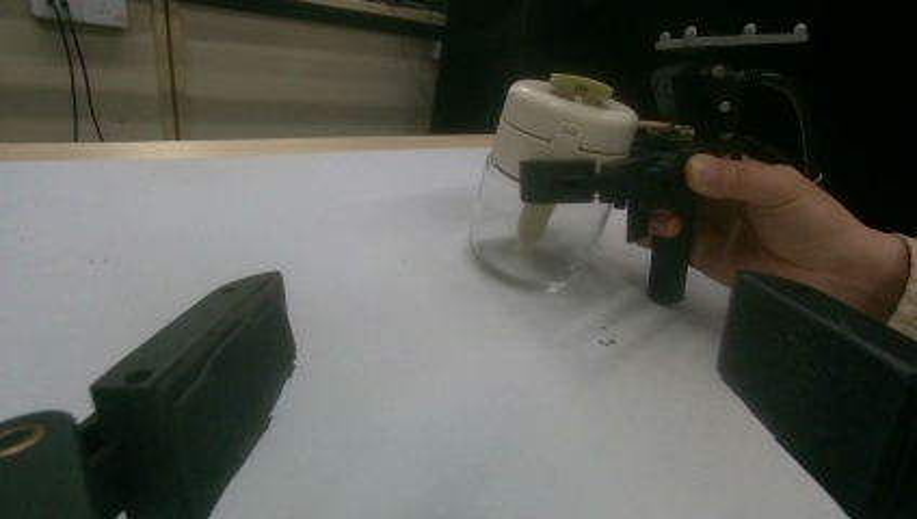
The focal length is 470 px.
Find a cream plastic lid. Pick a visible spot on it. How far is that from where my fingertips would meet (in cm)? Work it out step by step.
Where the fingertips would meet: at (501, 286), depth ≈ 11.2 cm
Cream plastic lid: at (565, 122), depth ≈ 24.5 cm
Forward = object depth − fingertip depth = 24.5 − 11.2 = 13.3 cm
Right of the fingertips ≈ 4.6 cm
Down from the fingertips ≈ -7.8 cm
Total distance = √(forward² + right² + down²) = √(13.3² + 4.6² + (-7.8)²) = 16.1 cm
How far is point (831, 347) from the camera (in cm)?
6.9
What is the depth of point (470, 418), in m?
0.20
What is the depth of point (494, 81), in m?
1.40
